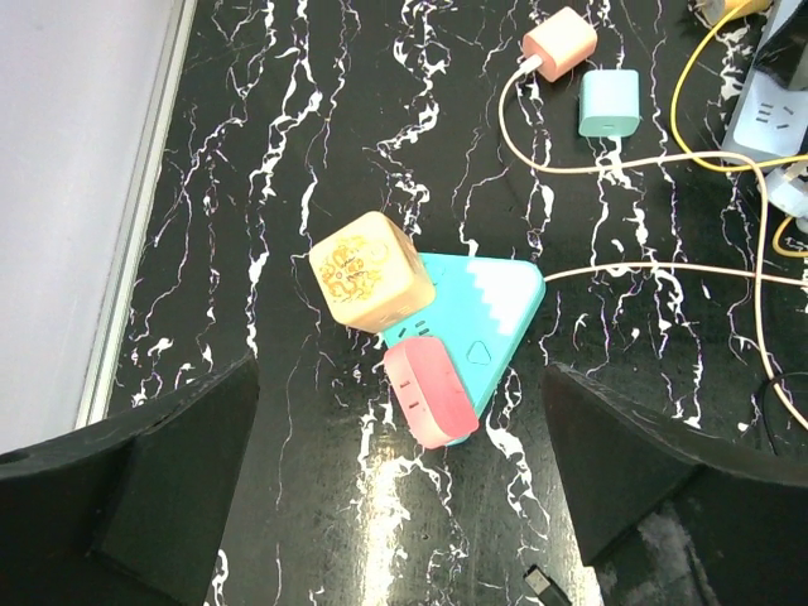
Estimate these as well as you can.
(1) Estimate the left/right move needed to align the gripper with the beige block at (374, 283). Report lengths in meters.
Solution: left 0.018
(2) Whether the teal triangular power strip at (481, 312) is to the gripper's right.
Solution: Yep
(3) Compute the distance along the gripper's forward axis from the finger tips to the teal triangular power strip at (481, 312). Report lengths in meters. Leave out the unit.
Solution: 0.129
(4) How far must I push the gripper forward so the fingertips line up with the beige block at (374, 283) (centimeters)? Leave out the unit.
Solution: 11.9
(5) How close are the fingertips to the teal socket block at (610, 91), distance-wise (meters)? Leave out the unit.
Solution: 0.331
